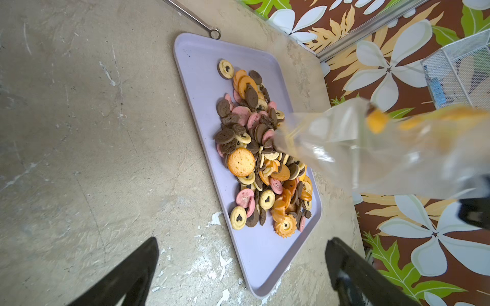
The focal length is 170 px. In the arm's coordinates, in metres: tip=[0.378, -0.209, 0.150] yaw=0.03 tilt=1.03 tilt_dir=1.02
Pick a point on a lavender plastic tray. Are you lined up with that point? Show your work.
Lavender plastic tray: pixel (266, 253)
Spot straight below the gripper: (162, 232)
Offset right in the picture ≈ 0.170 m
Offset up in the picture ≈ -0.039 m
Picture right, in the arm's axes = (cos(yaw), sin(yaw)) = (cos(0.03), sin(0.03)) = (1.000, 0.030)
Picture up, in the arm's axes = (-sin(yaw), cos(yaw)) = (-0.030, 1.000)
Move = offset right × picture right + offset up × picture up = 0.170 × (1.000, 0.030) + (-0.039) × (-0.030, 1.000) = (0.171, -0.034) m
Goal = tip + move = (0.378, -0.209) + (0.171, -0.034) = (0.549, -0.243) m
Length of the move = √(0.171² + (-0.034)²) = 0.174 m
Lined up (within 0.02 m)? 0.174 ≥ 0.02, so no
